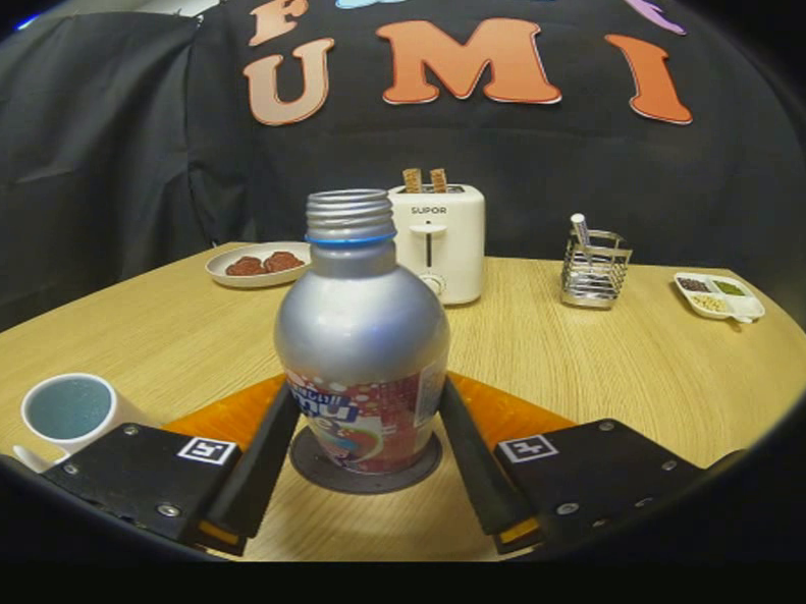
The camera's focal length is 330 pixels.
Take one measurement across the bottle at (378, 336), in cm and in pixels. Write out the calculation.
True size ~ 6.2 cm
Endpoints: (277, 325), (449, 345)
Apparent size = sqrt((449 - 277)**2 + (345 - 325)**2) = 173 px
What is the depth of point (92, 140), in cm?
60.1
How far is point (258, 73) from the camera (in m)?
0.733
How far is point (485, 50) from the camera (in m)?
0.510
